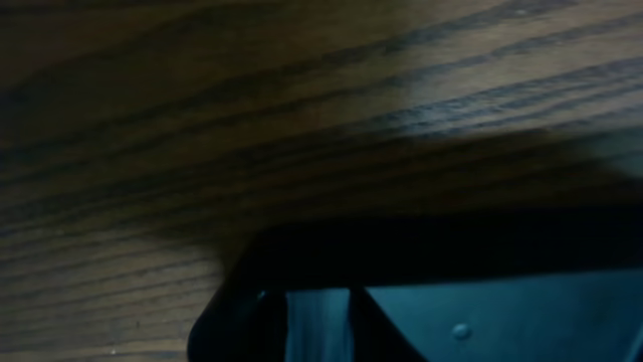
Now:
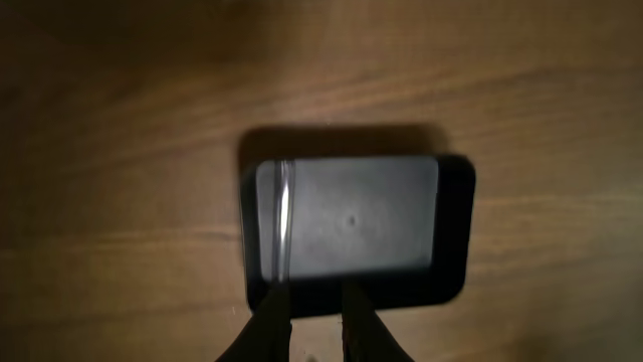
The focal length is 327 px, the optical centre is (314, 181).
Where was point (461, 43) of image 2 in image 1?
out of view
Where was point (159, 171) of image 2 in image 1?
[46, 246]
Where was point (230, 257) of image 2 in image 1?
out of view
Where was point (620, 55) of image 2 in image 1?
out of view
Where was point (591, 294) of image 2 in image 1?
out of view
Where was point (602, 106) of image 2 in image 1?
out of view
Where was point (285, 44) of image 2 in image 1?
out of view
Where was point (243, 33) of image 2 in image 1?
out of view
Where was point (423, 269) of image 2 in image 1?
out of view
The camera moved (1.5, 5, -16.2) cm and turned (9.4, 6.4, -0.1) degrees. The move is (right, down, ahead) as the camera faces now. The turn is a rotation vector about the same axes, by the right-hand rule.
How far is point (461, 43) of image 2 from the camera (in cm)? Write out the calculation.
In image 1: out of view, so can't triangulate
Depth by eye ≈ 27.5 cm
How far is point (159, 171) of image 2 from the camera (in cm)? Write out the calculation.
In image 1: (46, 246)
Lens distortion: small
Corrected for the turn = (46, 246) rotated by (-9.4, -6.4, 0.1) degrees = (-39, 315)
Shift in x = -39 - 159 = -198 px
Pixels from centre = -39 - 314 = -353 px
Depth = (focal length × move right - pixels from centre × move ahead) / shift = (327 × 1.5 - (-353) × (-16.2)) / (-198) = (490.5 - 5718.6) / (-198) = -5228.1 / (-198) = 26.4 cm
